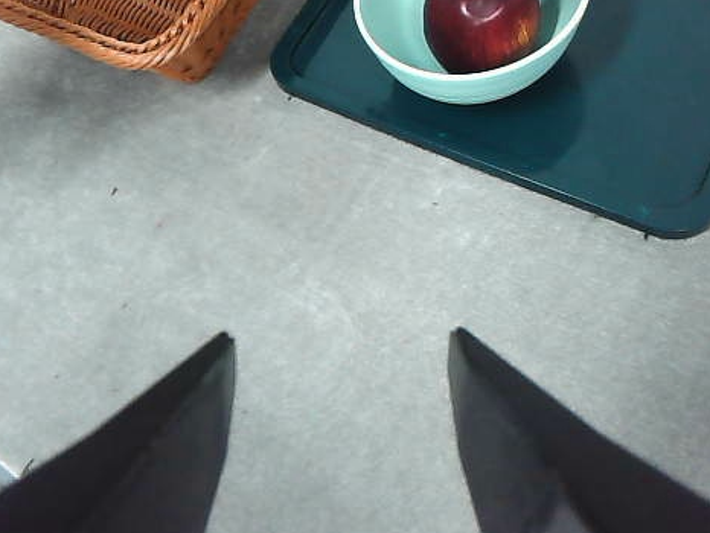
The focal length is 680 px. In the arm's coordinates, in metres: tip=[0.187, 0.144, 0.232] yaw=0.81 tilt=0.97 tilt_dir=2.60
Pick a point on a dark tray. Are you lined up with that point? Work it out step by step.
Dark tray: pixel (692, 116)
Going straight down, the gripper lands at: (482, 511)
Offset right in the picture ~ 0.126 m
Offset up in the picture ~ 0.179 m
Picture right, in the arm's axes = (cos(yaw), sin(yaw)) = (cos(0.81), sin(0.81)) = (0.689, 0.724)
Picture up, in the arm's axes = (-sin(yaw), cos(yaw)) = (-0.724, 0.689)
Move = offset right * picture right + offset up * picture up = 0.126 * (0.689, 0.724) + 0.179 * (-0.724, 0.689) = (-0.043, 0.215) m
Goal = tip + move = (0.187, 0.144) + (-0.043, 0.215) = (0.144, 0.359) m
Distance to move = sqrt((-0.043)**2 + 0.215**2) = 0.219 m
Lined up (within 0.02 m)? 0.219 >= 0.02, so no
